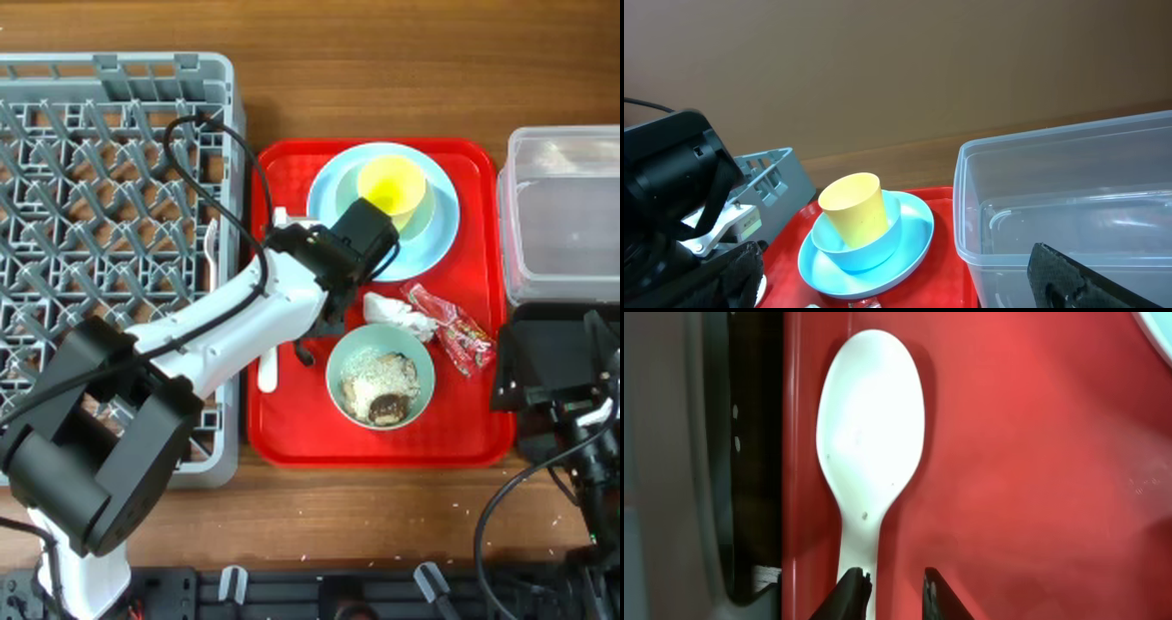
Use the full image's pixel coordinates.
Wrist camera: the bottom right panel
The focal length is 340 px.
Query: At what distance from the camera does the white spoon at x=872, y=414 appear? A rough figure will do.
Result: 103 millimeters
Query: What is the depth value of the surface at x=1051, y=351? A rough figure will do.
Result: 99 millimeters
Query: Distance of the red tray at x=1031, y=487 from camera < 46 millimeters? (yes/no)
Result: no
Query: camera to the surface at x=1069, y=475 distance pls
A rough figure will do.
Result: 104 millimeters
